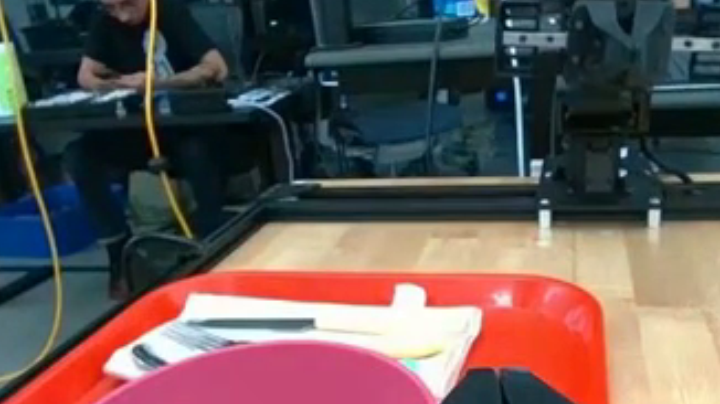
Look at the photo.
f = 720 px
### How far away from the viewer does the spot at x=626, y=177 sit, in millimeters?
733 millimeters.

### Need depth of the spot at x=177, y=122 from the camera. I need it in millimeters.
Estimated at 2109 millimeters.

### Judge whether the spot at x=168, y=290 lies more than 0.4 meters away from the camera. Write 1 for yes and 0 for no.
1

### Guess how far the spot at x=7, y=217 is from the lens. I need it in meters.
That's 3.451 meters.

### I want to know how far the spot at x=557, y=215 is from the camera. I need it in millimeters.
It's roughly 735 millimeters from the lens.

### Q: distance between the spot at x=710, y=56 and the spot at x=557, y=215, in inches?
It's about 9.4 inches.

